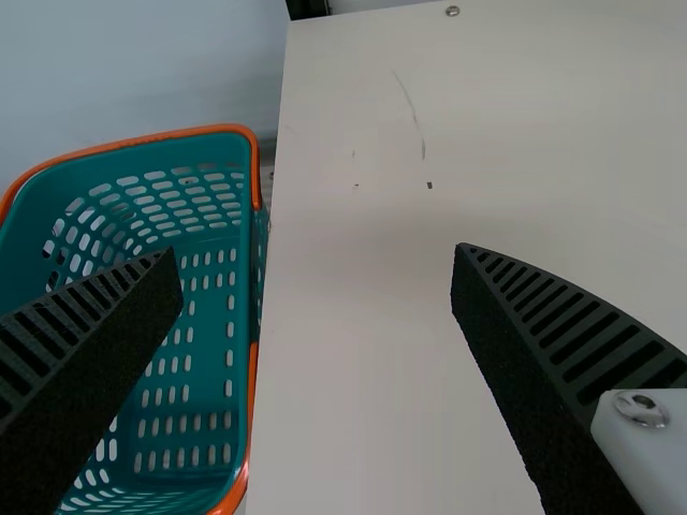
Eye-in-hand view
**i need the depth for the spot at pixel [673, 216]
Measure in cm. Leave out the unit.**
29.1

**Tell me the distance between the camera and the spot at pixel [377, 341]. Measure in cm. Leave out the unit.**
28.3

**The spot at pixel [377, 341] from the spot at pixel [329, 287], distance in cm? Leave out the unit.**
5.3

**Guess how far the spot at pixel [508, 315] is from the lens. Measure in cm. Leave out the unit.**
9.1

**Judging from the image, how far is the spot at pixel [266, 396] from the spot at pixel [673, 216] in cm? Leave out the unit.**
30.9

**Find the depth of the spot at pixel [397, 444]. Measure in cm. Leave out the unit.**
25.4

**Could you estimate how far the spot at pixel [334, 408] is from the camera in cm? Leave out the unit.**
26.9

